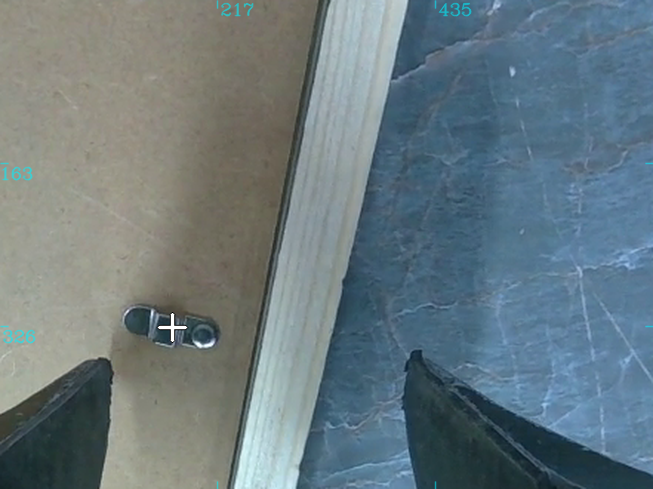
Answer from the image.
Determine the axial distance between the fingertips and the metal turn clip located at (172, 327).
1.1 centimetres.

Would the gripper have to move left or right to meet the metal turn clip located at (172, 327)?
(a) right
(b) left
b

